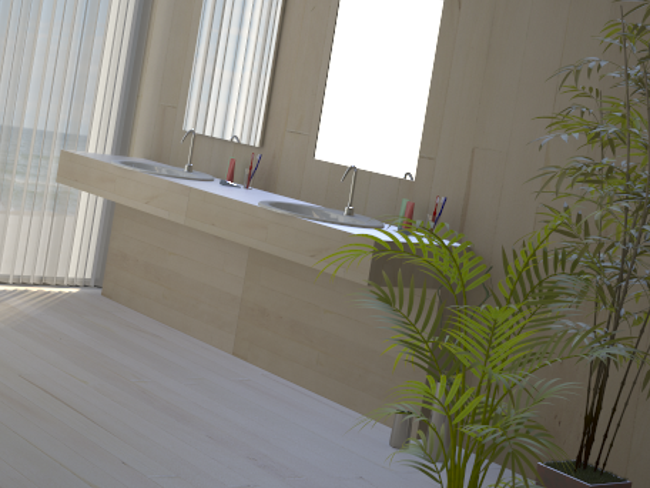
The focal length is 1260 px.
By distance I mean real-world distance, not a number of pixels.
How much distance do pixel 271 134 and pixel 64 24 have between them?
1.36 meters

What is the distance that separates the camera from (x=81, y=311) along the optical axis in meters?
6.40

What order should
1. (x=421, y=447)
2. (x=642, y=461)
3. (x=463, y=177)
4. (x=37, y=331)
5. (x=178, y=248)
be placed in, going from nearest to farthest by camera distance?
(x=421, y=447) → (x=642, y=461) → (x=463, y=177) → (x=37, y=331) → (x=178, y=248)

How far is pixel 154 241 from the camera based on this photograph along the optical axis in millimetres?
6582

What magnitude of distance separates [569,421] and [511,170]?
96 centimetres

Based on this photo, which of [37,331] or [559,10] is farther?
[37,331]

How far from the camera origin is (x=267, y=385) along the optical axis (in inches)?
220

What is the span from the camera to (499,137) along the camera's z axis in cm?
509

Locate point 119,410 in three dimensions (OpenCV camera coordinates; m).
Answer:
(-0.77, 0.62, 4.75)

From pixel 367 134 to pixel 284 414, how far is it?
130 centimetres

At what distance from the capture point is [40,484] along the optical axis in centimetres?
380

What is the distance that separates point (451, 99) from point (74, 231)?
2.47 m

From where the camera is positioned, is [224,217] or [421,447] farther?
[224,217]

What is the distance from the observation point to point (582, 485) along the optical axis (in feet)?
13.1

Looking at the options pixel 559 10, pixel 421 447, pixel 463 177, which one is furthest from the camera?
pixel 463 177

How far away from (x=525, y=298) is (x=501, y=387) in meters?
1.47

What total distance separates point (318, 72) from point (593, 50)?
1.51m

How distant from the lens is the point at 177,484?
13.3 feet

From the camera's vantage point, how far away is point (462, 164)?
5227 mm

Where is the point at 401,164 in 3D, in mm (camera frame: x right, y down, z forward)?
(324, -341, 5484)

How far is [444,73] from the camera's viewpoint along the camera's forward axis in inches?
209

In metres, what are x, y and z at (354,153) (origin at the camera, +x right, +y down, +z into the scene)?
(0.13, -0.41, 5.70)

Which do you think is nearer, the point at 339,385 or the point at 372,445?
the point at 372,445
